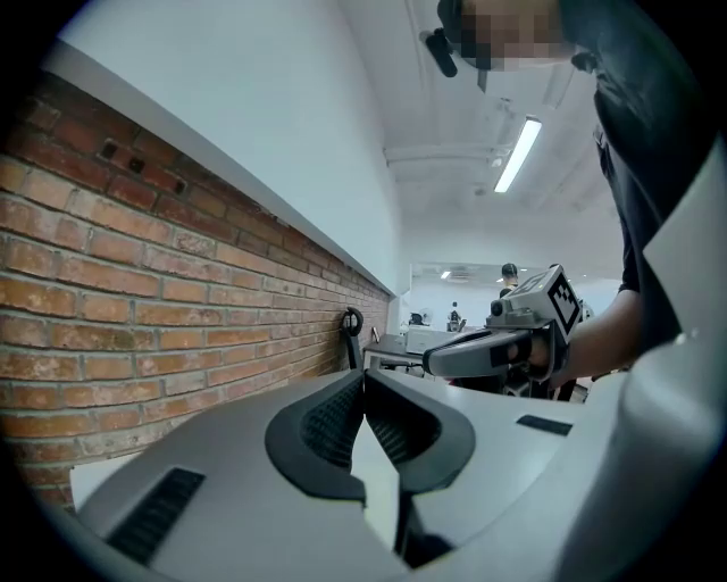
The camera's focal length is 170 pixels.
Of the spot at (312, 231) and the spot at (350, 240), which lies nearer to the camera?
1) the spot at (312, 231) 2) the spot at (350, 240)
1
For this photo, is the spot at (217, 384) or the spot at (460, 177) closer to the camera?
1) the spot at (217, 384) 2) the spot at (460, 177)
1
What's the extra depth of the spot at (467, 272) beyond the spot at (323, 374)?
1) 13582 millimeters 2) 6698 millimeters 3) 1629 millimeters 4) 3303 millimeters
4
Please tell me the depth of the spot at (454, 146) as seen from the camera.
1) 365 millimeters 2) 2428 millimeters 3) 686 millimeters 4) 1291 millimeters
4
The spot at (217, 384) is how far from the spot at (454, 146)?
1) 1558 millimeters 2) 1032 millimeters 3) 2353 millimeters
3
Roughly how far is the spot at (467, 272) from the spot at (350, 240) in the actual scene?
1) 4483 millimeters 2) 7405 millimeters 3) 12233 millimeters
1
